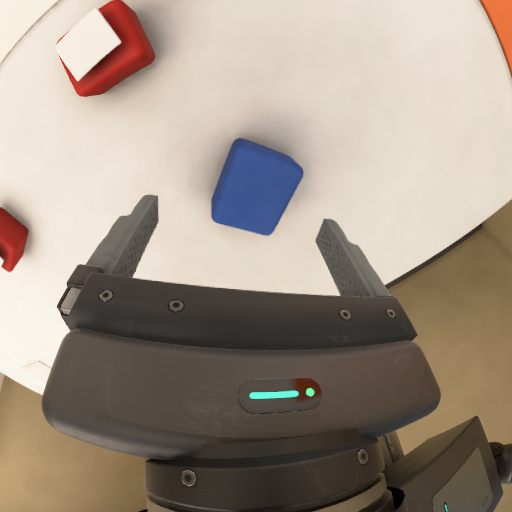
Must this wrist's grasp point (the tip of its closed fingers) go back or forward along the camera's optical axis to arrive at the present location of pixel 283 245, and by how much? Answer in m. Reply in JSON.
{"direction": "forward", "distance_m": 0.078}

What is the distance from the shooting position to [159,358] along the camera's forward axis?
0.045 m

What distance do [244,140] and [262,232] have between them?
0.068 meters

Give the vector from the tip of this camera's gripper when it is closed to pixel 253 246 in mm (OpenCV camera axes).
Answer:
(7, 16, 73)

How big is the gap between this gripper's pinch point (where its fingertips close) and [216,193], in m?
0.029

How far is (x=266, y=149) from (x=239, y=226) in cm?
5.8

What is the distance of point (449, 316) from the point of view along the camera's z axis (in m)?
1.252

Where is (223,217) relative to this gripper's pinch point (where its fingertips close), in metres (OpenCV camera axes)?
(-0.013, -0.002, 0.007)

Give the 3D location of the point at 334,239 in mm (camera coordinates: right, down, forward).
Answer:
(49, -10, 138)

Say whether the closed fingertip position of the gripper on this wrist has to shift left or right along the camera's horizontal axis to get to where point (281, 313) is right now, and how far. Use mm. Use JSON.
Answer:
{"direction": "right", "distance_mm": 16}

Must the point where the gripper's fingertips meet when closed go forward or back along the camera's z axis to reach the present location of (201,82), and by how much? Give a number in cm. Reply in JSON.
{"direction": "back", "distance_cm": 2.7}

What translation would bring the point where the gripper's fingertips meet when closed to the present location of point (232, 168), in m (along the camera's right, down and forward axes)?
(-0.006, -0.030, -0.013)

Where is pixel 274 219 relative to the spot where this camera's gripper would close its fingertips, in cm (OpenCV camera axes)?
(2.2, -0.2, 1.5)

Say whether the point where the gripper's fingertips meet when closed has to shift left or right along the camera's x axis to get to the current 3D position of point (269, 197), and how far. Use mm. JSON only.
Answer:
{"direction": "right", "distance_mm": 18}

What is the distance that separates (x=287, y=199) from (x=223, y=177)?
46mm

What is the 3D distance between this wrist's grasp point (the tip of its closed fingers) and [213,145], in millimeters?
61

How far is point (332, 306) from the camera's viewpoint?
0.229 feet

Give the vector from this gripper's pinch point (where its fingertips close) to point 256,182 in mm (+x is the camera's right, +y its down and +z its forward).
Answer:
(9, -23, -6)

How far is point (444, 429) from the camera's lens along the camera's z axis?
2.631ft

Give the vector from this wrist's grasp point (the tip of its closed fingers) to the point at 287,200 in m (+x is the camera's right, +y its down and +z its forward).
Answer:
(0.031, -0.014, 0.007)
